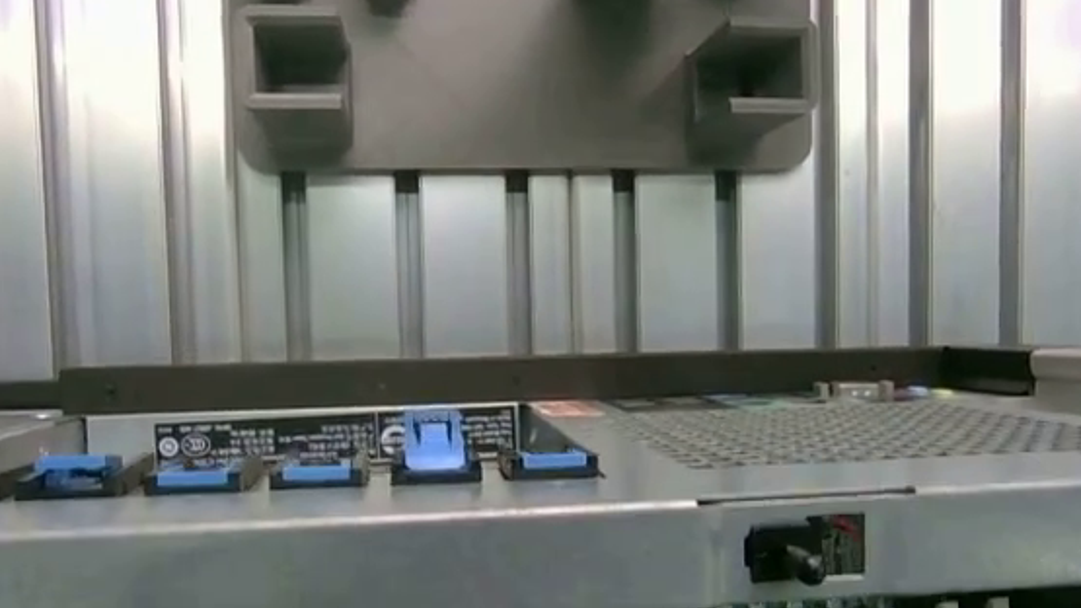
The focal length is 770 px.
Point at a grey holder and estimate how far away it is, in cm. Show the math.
Position in the image: (750, 75)
Edge pixels: (688, 86), (815, 86)
Span in the image = 815 - 688 = 127 px
Actual span ≈ 4.4 cm
Distance from the camera = focal length * actual span / span in the image = 770 * 4.4 / 127 = 26.7 cm
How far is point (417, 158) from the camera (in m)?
0.271
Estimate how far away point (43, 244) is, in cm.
26.0
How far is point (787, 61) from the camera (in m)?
0.253
